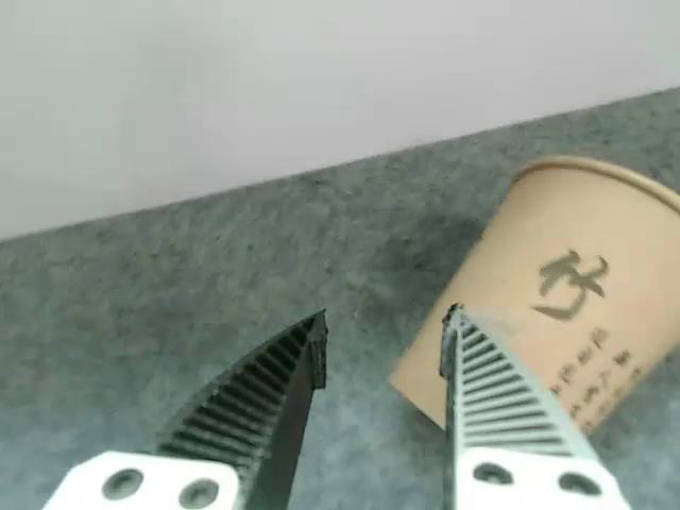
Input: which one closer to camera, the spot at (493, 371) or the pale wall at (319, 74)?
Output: the spot at (493, 371)
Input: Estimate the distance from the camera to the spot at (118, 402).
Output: 20.9 cm
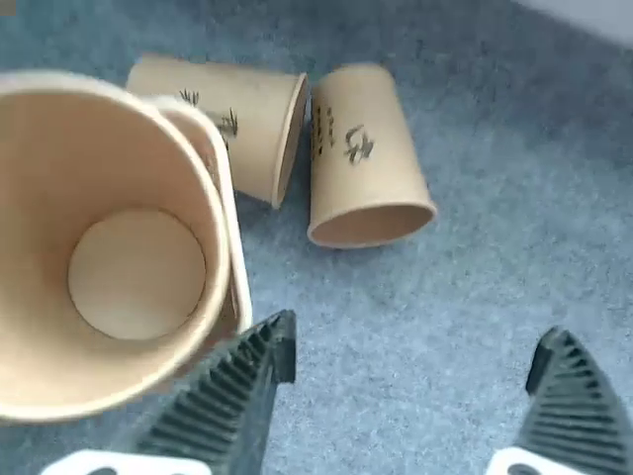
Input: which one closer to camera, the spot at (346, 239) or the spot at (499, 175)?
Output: the spot at (346, 239)
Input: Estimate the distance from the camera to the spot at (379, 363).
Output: 28.6 cm
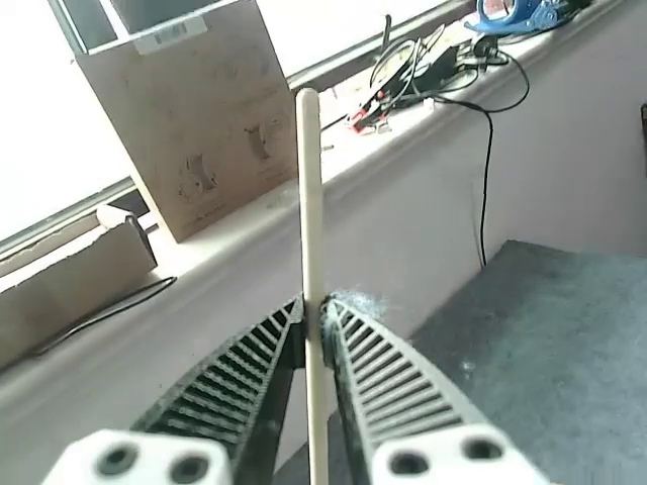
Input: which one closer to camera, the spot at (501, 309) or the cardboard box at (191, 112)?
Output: the cardboard box at (191, 112)
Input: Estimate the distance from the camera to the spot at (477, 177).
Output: 70.3 cm
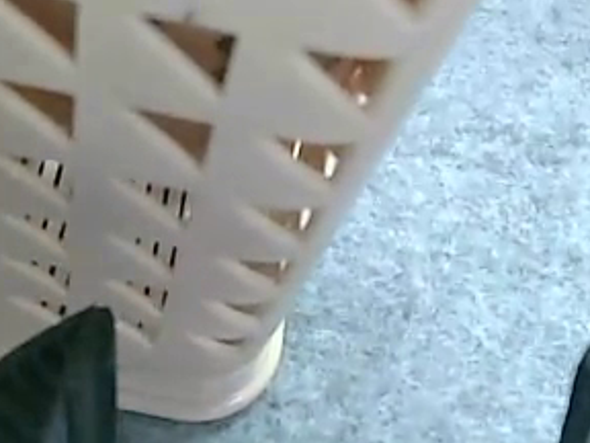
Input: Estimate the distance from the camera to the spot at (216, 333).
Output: 15.6 cm
